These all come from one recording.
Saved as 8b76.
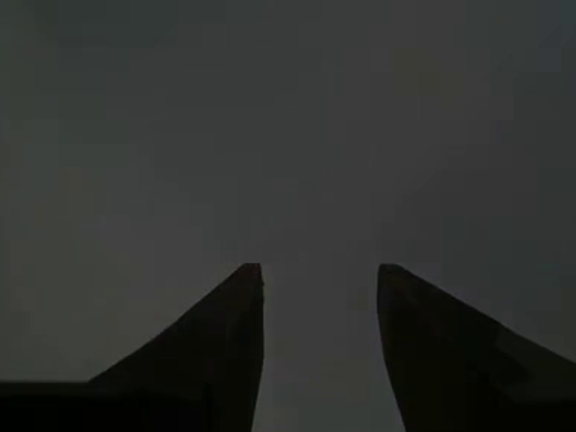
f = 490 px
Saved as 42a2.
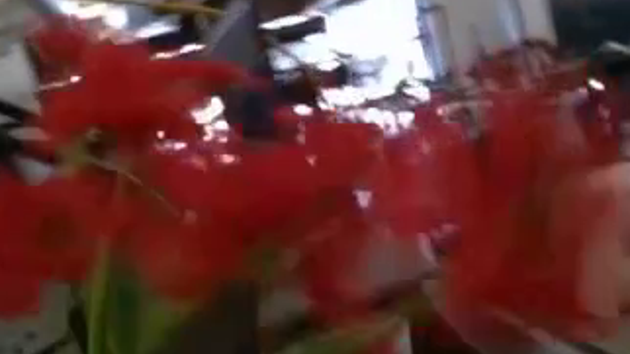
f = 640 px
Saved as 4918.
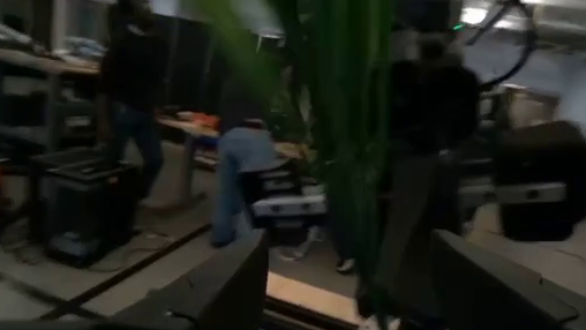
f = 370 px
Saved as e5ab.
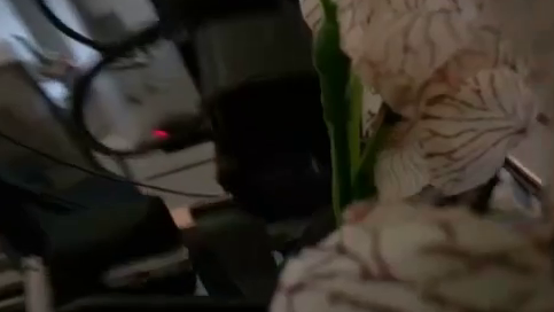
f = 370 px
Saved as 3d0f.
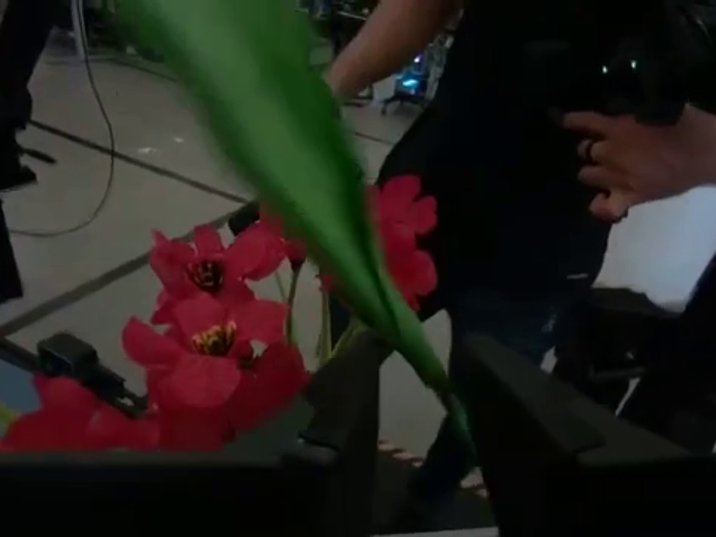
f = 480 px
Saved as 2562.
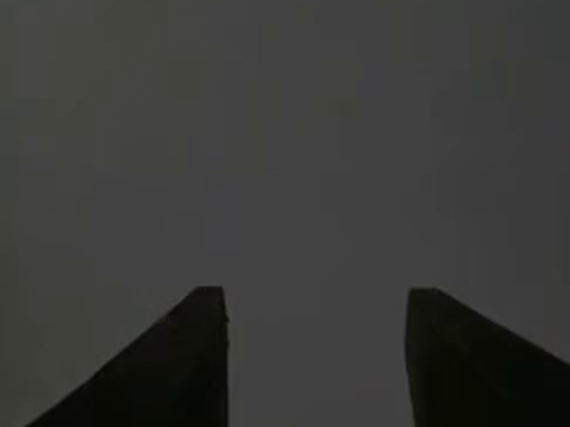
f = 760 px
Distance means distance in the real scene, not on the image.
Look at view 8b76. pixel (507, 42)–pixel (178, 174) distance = 11 centimetres
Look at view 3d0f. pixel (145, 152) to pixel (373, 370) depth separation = 317 centimetres
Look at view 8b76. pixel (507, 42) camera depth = 12 centimetres
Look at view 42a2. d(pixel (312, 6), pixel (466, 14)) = 126 centimetres
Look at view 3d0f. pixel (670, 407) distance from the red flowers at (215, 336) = 18 centimetres
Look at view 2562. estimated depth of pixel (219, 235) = 20 centimetres
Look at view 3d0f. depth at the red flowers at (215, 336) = 12 centimetres
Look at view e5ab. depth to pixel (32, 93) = 155 centimetres
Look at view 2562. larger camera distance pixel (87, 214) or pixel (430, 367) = pixel (87, 214)
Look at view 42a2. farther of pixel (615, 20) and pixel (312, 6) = pixel (312, 6)
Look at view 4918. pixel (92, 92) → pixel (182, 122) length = 111 centimetres
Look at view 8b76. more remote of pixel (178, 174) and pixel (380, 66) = pixel (178, 174)
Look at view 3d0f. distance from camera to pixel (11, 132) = 77 centimetres
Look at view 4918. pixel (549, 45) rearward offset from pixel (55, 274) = 225 centimetres
